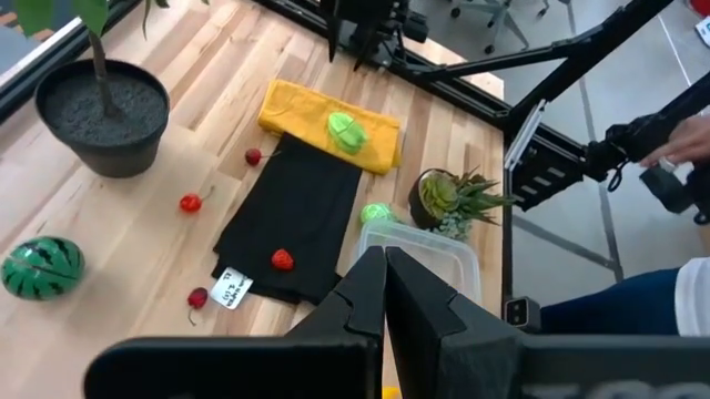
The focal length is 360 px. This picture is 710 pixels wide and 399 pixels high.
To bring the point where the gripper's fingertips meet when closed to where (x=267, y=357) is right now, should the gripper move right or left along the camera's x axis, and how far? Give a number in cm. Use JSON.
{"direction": "left", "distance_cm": 1.9}

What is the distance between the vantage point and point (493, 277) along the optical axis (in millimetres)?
606

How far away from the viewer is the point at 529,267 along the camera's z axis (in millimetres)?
1819

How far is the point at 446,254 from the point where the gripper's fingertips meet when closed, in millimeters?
421

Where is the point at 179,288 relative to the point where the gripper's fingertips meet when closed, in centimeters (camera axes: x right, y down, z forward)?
(-21.8, 8.1, 30.7)

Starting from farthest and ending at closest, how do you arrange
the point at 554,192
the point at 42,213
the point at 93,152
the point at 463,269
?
the point at 554,192
the point at 463,269
the point at 42,213
the point at 93,152

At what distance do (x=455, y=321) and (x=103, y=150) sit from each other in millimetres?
416

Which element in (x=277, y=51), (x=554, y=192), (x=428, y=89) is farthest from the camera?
(x=554, y=192)

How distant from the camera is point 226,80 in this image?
1.906 feet

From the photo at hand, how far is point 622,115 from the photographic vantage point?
2777 millimetres

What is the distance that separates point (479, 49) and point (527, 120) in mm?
1976

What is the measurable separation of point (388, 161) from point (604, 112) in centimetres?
280.9

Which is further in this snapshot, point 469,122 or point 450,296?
point 469,122

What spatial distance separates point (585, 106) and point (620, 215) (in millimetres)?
833

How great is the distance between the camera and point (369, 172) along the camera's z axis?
0.609m

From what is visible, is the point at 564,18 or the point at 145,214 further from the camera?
the point at 564,18

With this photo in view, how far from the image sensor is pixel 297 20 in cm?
71.2

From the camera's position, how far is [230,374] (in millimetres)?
35

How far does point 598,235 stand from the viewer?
2172 millimetres

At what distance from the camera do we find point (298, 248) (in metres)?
0.484

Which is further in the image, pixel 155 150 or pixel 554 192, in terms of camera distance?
pixel 554 192

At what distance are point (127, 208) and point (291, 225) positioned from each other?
0.201 metres

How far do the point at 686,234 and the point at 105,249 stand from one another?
343.8 centimetres

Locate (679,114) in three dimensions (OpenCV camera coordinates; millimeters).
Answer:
(612, -167, 676)

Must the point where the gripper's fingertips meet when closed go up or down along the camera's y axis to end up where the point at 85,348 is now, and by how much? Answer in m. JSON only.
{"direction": "down", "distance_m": 0.128}

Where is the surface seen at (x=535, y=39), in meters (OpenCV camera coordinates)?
(1.409, -1.296, 2.822)

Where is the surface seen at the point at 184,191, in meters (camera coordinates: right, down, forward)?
(-0.227, -0.015, 0.470)
